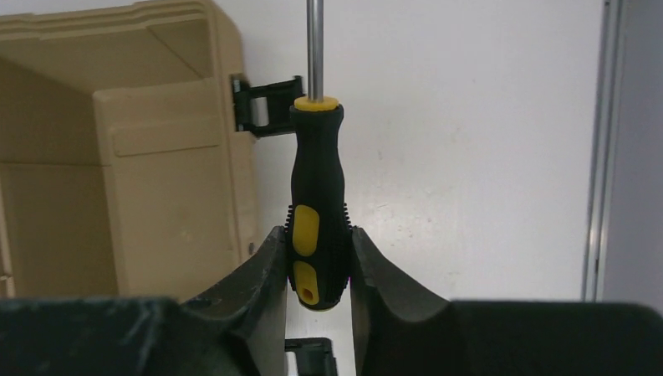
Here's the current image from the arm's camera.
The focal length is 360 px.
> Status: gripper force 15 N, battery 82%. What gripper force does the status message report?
15 N
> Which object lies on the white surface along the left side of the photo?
a tan plastic bin
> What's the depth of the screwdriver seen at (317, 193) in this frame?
12.3 centimeters
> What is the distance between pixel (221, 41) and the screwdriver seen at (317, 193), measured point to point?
23.7 centimeters
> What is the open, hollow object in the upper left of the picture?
a beige plastic container
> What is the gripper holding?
a black-and-yellow screwdriver
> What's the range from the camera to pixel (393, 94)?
48.4 centimeters
